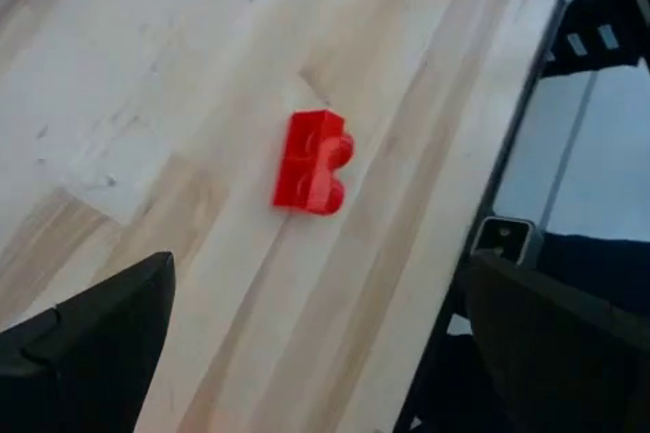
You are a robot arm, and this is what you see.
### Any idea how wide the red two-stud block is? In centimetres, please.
3.8 centimetres.

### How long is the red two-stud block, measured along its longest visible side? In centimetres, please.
6.3 centimetres.

